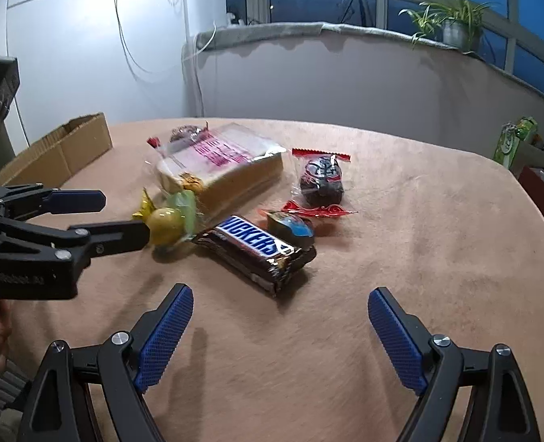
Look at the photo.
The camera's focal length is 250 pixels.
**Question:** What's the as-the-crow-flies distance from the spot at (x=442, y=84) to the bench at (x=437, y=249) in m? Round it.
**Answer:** 0.68 metres

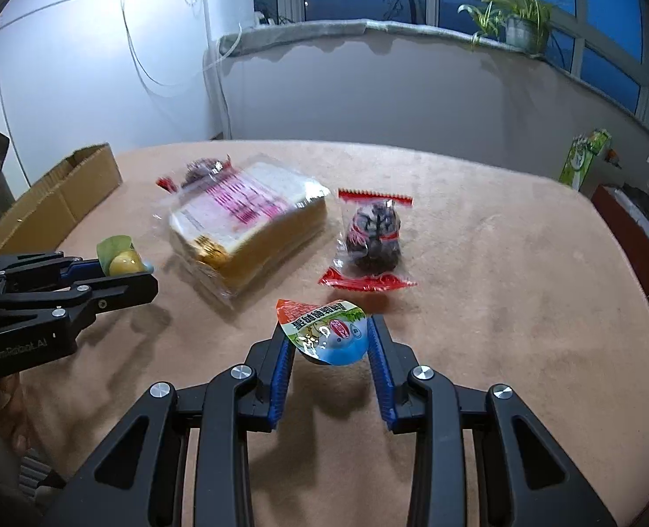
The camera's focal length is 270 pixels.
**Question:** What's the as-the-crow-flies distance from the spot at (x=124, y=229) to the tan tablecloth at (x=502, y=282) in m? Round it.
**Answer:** 0.34 metres

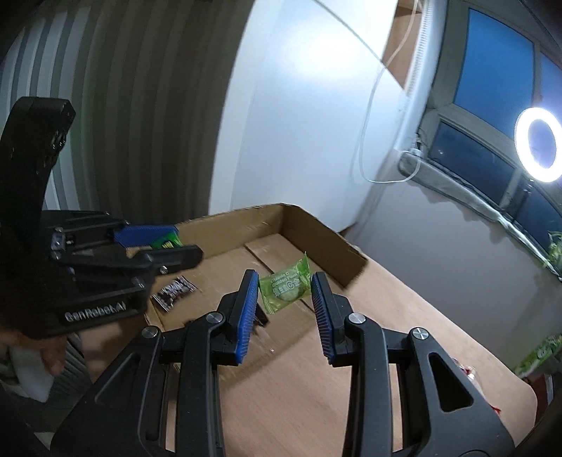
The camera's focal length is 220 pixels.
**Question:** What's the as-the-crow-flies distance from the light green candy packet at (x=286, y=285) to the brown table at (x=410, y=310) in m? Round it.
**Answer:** 0.28 metres

